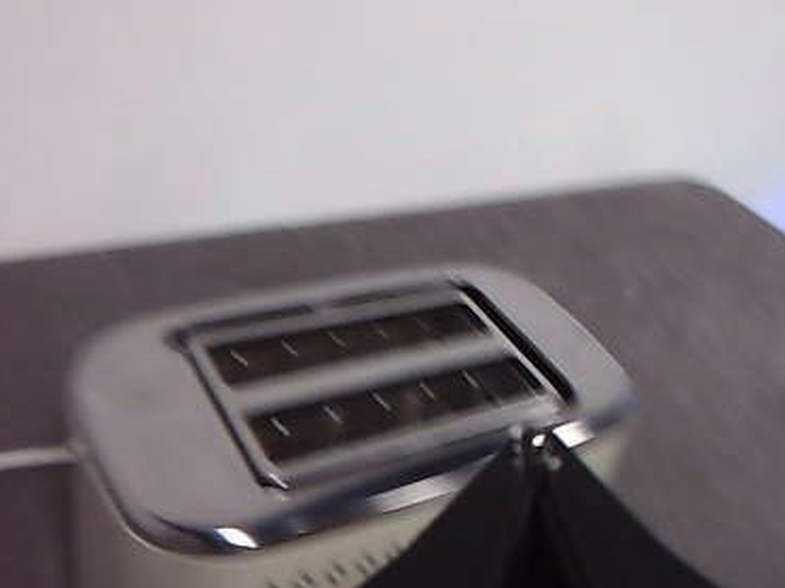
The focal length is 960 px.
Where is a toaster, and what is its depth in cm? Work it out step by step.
Position in the image: (271, 438)
Endpoints: (73, 501), (630, 406)
Apparent span = √((630 − 73)² + (501 − 406)²) = 565 px
Actual span ≈ 25.3 cm
Distance = focal length × actual span ÷ apparent span = 960 × 25.3 ÷ 565 = 43.0 cm
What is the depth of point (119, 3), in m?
0.707
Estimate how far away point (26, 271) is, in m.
0.752
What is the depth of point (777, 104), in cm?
117.9
